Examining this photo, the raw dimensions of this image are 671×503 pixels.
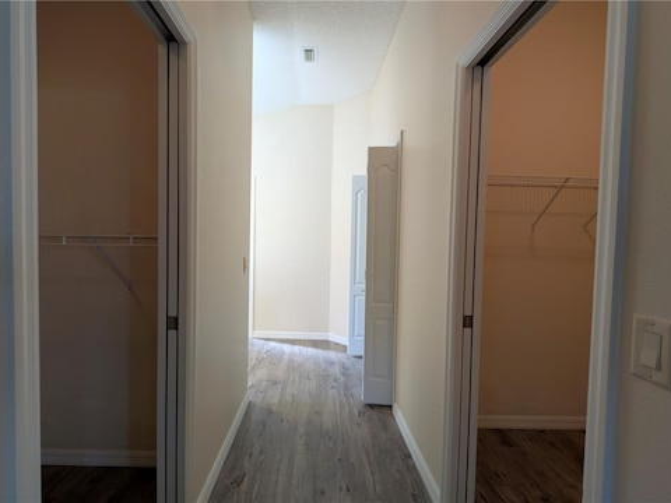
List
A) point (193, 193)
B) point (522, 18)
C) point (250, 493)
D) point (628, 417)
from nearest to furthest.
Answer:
point (628, 417) < point (522, 18) < point (193, 193) < point (250, 493)

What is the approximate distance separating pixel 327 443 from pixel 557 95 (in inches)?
114

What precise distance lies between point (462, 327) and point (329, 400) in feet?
6.34

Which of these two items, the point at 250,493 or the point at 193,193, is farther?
the point at 250,493

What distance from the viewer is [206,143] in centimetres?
189

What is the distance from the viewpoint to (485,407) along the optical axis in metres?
3.07

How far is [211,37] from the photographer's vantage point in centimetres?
196

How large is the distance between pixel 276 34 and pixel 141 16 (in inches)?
88.2

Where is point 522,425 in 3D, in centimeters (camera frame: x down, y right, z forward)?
(128, 137, 307)

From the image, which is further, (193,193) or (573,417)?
(573,417)

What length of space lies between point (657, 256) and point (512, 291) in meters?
2.37

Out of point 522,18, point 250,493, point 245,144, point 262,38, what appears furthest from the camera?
point 262,38

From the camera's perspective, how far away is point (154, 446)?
2.35m

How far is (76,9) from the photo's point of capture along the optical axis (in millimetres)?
2241

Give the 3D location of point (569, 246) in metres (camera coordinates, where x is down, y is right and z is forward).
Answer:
(-0.03, 1.67, 2.99)

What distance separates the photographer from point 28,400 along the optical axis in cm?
71

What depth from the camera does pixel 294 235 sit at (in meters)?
5.36

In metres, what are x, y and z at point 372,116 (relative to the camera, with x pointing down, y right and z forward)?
(-1.56, 0.42, 4.74)

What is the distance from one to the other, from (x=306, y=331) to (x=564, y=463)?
134 inches

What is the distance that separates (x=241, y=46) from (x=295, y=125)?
2631 millimetres

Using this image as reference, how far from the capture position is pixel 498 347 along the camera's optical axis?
3043 millimetres

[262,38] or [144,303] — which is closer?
[144,303]

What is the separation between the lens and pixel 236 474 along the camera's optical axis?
7.57 feet
